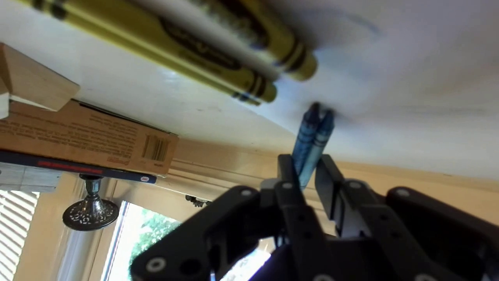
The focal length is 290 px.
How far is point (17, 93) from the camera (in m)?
0.141
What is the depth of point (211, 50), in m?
0.085
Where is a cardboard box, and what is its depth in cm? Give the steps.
Position in the image: (101, 134)
Edge pixels: (83, 162), (92, 109)
Apparent size = √((92 - 83)² + (162 - 109)²) = 54 px
Physical size ≈ 5.0 cm
Depth = focal length × physical size / apparent size = 290 × 5.0 / 54 = 26.9 cm
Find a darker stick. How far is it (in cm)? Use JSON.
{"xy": [303, 138], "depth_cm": 13.9}
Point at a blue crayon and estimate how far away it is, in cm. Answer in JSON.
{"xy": [316, 150], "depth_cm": 14.5}
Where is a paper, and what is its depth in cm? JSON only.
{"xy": [413, 86], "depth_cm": 8.5}
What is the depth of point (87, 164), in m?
0.270
